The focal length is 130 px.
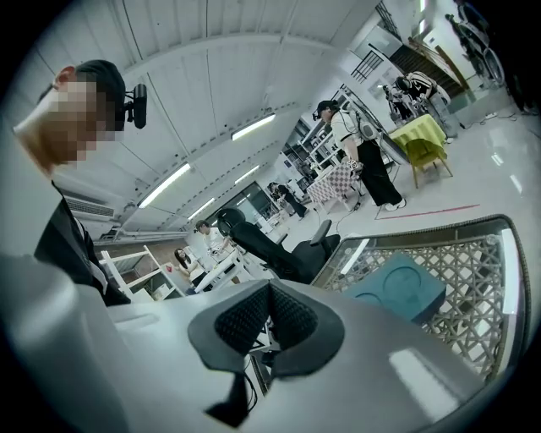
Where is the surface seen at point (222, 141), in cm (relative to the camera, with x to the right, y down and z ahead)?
(-104.0, -158.3, 242.3)

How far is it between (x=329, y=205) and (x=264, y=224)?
7.385 feet

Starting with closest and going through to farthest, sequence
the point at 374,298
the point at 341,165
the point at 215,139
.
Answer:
the point at 374,298 < the point at 341,165 < the point at 215,139

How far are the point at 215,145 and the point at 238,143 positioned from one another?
3.211 ft

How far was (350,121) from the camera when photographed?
1.015 m

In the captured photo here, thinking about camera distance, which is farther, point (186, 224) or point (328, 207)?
point (186, 224)

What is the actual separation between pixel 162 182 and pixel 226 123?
1.680 m

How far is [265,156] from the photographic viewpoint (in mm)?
4555

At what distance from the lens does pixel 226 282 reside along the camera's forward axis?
188.0 centimetres

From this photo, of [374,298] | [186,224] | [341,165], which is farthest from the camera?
[186,224]

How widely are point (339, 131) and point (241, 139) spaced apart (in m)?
2.750

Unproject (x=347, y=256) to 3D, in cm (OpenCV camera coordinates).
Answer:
(31.0, 16.7, 46.0)

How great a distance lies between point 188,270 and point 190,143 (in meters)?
2.461

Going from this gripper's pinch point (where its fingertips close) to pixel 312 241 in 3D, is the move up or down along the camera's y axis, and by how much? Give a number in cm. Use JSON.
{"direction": "down", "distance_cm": 11.2}

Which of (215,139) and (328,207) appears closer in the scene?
(215,139)

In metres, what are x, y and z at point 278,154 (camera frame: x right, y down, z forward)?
(0.281, -2.367, 4.662)

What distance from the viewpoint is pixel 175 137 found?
1634 mm

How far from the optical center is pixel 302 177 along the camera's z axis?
185.82 inches

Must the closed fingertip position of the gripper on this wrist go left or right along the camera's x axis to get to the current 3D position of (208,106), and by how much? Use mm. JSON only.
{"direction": "left", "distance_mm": 1019}

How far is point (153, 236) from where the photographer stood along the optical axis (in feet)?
9.090

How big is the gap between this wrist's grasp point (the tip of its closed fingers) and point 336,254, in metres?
0.515

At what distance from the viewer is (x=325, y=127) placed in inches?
111.07

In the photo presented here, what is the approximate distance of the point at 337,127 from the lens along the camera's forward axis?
1094 millimetres

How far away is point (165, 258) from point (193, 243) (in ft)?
3.928

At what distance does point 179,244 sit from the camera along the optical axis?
4.128m

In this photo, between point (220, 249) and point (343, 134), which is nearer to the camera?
point (343, 134)

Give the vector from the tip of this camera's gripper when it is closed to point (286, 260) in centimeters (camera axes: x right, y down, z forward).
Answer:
(9.5, 21.8, 62.7)
